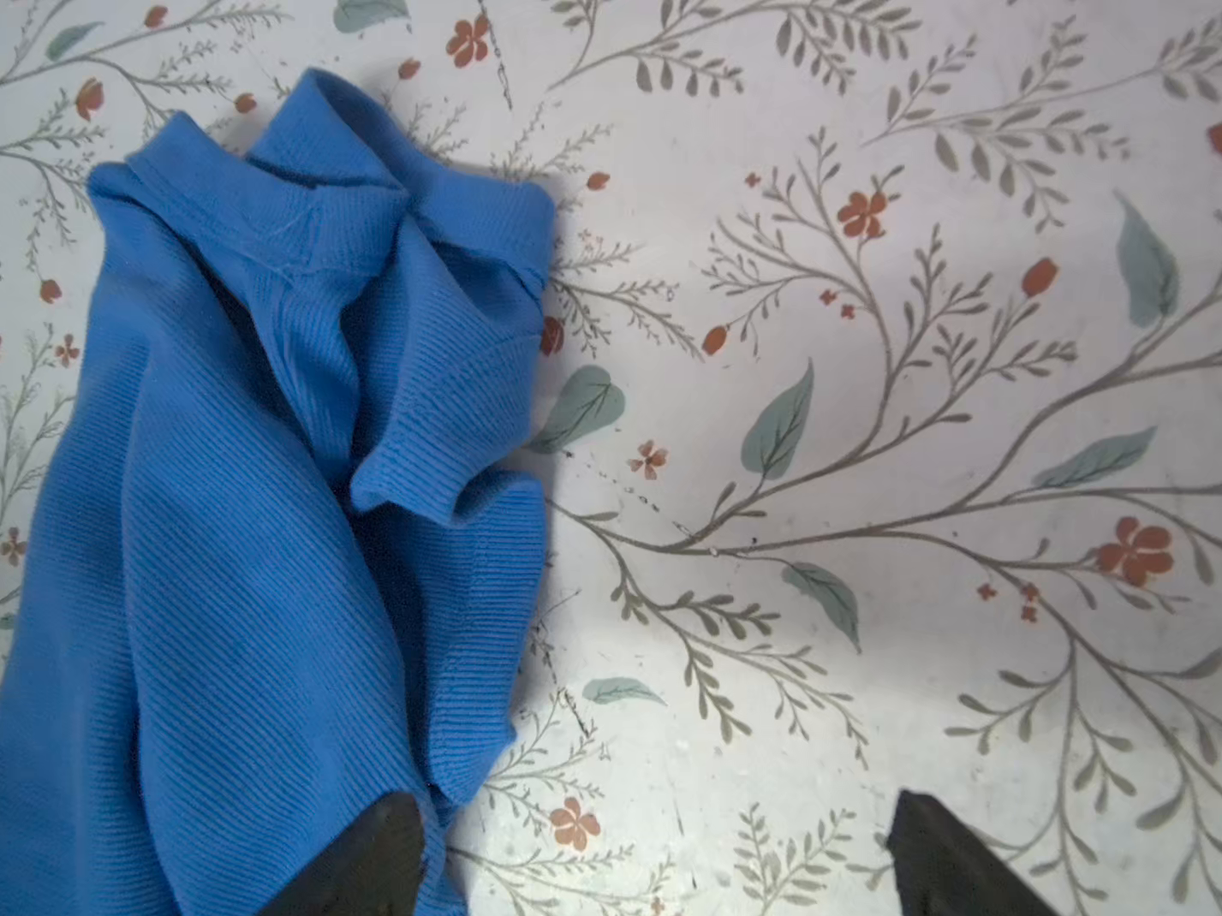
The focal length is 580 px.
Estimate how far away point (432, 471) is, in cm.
14.0
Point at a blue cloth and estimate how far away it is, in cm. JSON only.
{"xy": [284, 565], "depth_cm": 15.3}
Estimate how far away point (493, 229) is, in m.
0.168
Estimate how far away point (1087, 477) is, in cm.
14.3
